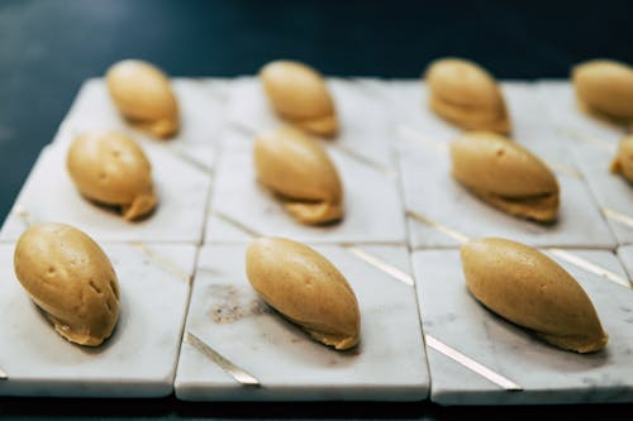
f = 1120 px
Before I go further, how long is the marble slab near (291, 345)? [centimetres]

9.5cm

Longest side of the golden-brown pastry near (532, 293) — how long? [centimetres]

7.2cm

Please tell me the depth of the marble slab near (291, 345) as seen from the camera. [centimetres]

45.5cm

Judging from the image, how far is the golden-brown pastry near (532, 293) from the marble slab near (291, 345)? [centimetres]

10.1cm

